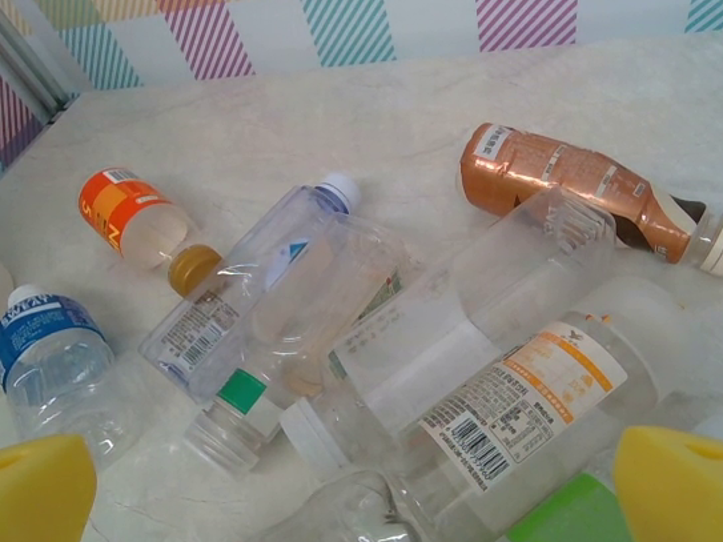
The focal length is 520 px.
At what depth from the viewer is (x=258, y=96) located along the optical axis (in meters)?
0.561

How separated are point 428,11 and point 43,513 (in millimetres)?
525

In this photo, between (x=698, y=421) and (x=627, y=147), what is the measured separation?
0.673 ft

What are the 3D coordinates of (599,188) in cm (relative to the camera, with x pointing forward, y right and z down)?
(29.8, 13.4, -4.7)

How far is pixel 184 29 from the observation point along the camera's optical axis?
23.30 inches

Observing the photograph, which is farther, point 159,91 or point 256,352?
point 159,91

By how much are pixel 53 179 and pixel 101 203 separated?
0.219 m

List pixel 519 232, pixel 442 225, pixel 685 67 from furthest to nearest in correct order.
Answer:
pixel 685 67 > pixel 442 225 > pixel 519 232

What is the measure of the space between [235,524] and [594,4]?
19.43 inches

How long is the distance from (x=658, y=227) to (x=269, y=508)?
0.262 meters

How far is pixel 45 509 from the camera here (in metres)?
0.079

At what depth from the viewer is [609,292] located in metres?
0.254

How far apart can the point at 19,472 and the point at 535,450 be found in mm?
194

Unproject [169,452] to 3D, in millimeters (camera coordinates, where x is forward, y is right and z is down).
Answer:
(319, -118, 112)

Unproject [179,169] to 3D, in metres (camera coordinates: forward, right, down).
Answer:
(0.512, -0.182, -0.101)

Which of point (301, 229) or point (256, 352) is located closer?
point (256, 352)

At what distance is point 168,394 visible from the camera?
0.346 metres

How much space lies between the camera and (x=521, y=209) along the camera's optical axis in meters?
0.287

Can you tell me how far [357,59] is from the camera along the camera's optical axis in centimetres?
56.2

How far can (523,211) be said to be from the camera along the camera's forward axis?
0.287 metres

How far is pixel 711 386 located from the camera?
26.6 centimetres

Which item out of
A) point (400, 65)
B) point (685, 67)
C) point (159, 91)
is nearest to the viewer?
point (685, 67)

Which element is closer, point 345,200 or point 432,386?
point 432,386
